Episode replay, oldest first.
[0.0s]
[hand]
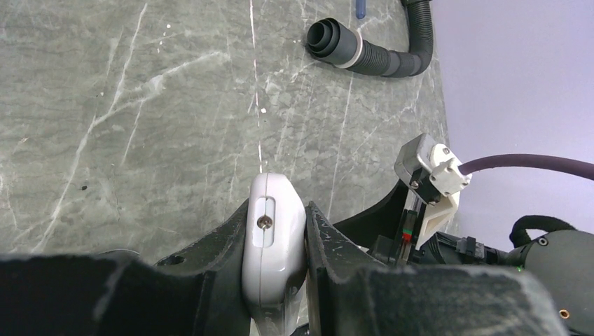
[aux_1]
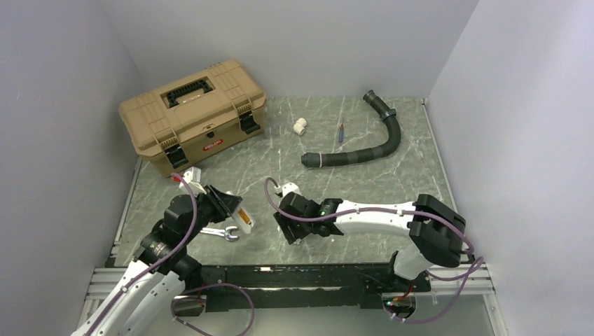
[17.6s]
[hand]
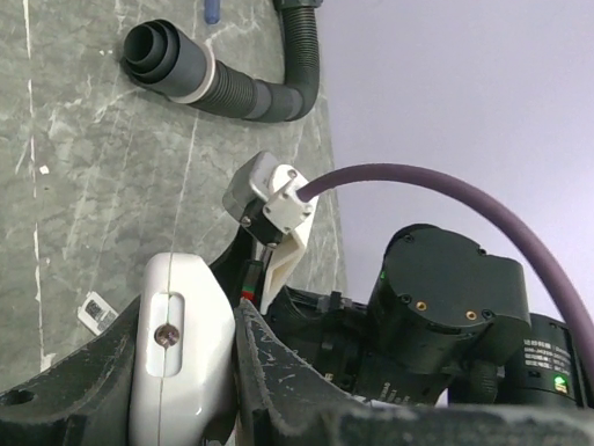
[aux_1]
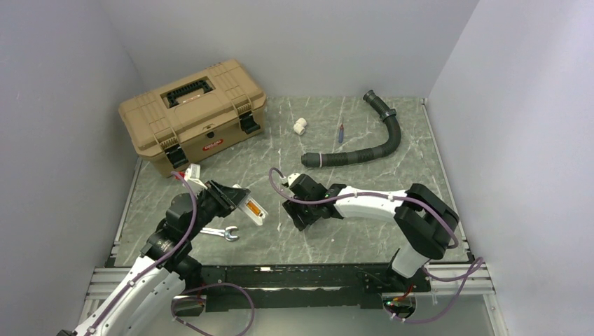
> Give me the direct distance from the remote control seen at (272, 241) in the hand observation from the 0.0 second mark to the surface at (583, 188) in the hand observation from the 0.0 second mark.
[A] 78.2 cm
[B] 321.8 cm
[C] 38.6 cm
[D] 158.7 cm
A
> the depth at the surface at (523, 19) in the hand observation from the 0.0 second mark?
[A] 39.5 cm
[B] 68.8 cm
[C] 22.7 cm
B
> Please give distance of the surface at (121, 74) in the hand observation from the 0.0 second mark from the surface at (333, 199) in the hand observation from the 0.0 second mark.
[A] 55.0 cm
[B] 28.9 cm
B
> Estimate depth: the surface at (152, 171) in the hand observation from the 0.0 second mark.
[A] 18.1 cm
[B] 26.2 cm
B
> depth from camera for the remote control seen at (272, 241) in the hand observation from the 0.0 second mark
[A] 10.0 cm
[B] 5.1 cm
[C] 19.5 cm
A
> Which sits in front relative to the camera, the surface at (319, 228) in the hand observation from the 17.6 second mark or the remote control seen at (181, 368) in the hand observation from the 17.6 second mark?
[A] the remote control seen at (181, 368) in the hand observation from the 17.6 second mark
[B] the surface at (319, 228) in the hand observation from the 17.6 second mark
A
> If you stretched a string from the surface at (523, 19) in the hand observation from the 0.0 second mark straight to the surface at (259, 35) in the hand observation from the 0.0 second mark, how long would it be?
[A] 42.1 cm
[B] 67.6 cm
B
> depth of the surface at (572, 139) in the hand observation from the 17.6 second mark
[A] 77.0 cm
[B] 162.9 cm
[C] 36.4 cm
A
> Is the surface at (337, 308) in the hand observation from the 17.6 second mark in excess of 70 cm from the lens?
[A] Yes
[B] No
B
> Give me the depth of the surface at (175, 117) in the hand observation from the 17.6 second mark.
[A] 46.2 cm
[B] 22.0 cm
A
